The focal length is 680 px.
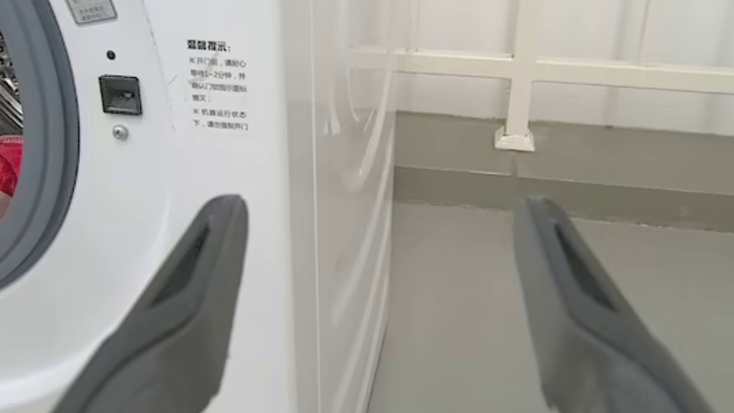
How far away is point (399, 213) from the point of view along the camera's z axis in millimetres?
1245

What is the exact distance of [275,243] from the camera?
1.236 ft

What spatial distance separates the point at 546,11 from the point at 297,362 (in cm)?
111.9

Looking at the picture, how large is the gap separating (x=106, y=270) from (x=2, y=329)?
108 millimetres

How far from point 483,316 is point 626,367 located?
925mm

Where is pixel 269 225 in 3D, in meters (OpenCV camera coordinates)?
(-0.054, 0.010, 0.371)

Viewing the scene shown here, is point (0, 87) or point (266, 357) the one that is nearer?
point (266, 357)

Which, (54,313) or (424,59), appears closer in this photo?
(54,313)

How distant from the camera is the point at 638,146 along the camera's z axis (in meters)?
1.368

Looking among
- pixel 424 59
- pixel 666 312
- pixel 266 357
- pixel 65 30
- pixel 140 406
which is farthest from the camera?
pixel 424 59

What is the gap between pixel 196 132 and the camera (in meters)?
0.350

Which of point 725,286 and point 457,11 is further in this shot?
point 457,11

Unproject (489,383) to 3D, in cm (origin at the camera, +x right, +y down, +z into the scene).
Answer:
(15.2, 22.2, 86.2)

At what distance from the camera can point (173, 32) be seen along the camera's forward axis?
326 millimetres

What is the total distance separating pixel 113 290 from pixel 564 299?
0.399m

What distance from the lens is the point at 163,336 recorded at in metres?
0.081

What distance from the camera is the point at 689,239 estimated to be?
1183 mm

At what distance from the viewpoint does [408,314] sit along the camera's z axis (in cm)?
98.3

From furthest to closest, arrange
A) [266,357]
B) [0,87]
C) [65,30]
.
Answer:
[0,87], [266,357], [65,30]

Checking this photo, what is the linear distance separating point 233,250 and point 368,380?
0.712 m

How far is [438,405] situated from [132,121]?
22.79 inches

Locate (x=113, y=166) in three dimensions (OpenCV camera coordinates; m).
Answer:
(-0.150, -0.023, 0.392)

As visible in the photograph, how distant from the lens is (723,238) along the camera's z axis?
3.886 ft
